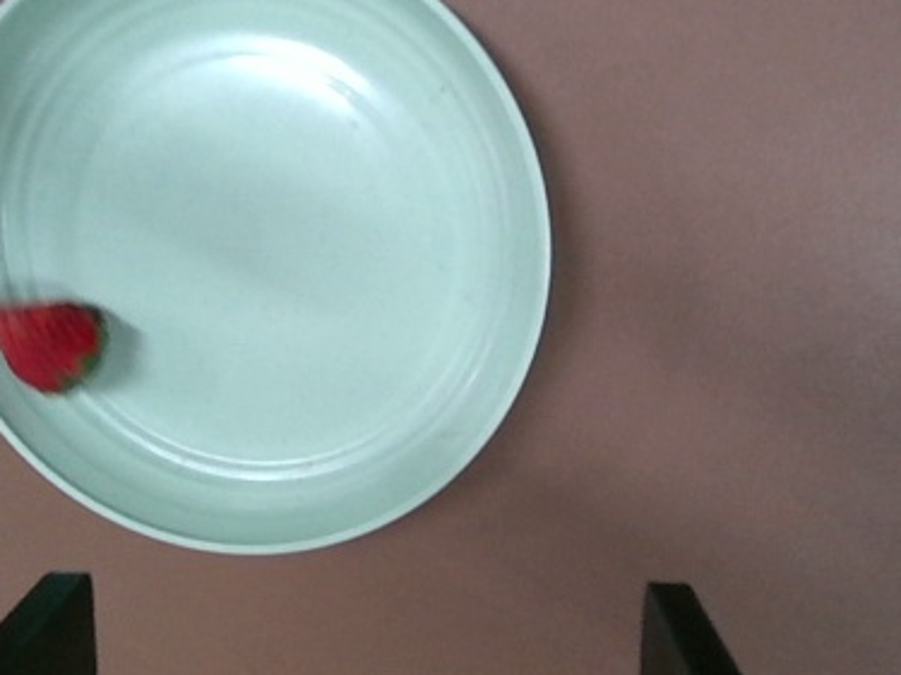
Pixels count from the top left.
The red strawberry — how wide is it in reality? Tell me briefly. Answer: Approximately 0.032 metres.
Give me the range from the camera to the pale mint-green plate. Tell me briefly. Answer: Depth: 0.301 metres.
